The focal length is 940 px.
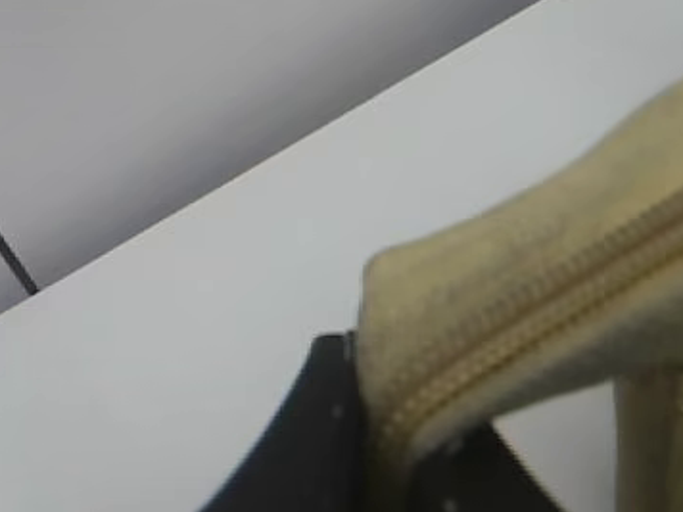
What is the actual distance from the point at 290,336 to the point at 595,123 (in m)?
0.178

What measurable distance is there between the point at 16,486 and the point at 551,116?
0.286 metres

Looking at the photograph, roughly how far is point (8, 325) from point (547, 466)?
251 millimetres

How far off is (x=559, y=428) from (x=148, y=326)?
18.2cm

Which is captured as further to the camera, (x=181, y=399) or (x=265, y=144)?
(x=265, y=144)

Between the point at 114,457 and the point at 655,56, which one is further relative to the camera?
the point at 655,56

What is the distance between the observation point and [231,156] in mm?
513

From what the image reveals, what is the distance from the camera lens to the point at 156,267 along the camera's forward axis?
44.5 cm

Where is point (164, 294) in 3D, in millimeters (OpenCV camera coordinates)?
(-80, 17, 433)

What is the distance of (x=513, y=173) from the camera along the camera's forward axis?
43.5cm

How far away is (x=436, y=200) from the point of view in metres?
0.433

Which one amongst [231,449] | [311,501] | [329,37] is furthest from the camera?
[329,37]

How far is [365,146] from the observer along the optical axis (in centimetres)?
47.0

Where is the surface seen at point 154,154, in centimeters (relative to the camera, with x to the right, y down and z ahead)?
(-9.6, -5.2, 48.4)

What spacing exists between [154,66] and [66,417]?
16.9 centimetres

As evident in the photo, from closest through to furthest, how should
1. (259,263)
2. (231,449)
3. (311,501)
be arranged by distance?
(311,501)
(231,449)
(259,263)

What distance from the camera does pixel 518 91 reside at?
1.553ft

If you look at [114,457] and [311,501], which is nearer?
[311,501]

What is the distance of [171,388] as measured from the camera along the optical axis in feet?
1.300

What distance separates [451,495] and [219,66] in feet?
1.369

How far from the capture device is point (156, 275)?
44.3cm

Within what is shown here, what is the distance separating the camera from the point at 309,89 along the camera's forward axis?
0.519 metres

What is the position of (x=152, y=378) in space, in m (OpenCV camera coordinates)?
(-0.078, 0.050, 0.401)
